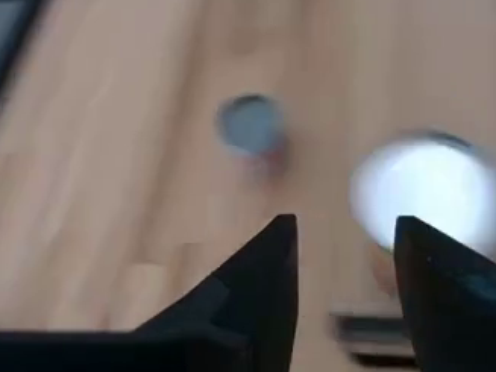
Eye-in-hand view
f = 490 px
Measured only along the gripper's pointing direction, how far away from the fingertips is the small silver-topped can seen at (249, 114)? 39.9 centimeters or so.
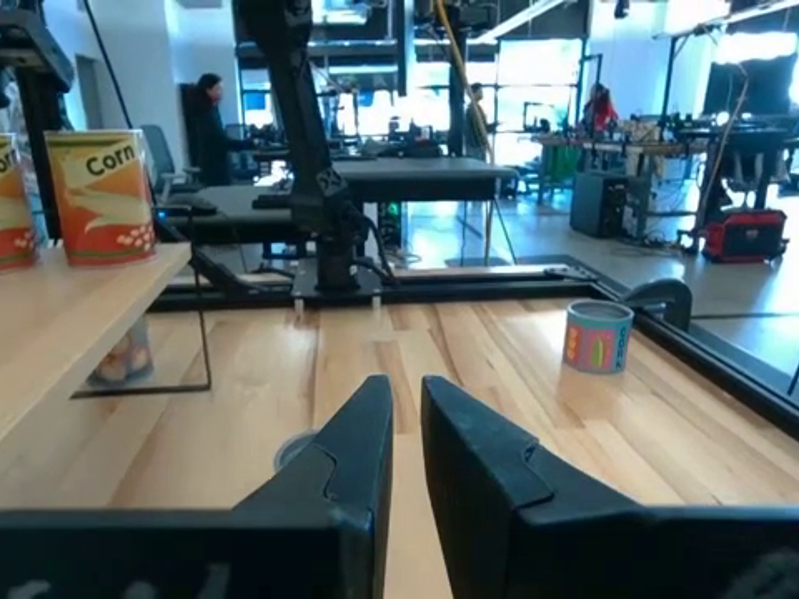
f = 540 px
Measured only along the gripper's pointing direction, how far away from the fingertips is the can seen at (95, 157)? 29.6 centimeters or so.
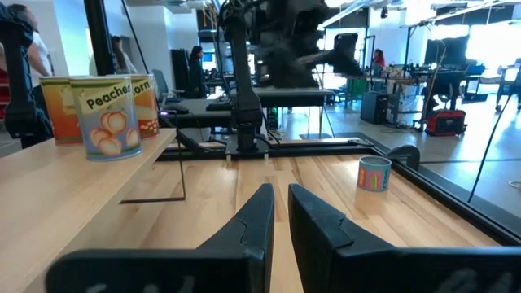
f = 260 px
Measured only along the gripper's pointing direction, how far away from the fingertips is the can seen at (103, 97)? 20.4 centimeters or so.
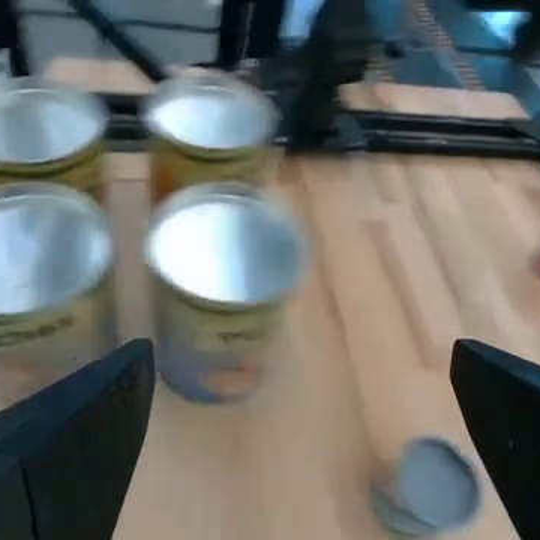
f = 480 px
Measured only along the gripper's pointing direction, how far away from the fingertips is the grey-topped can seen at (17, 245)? 8.4 centimeters or so.
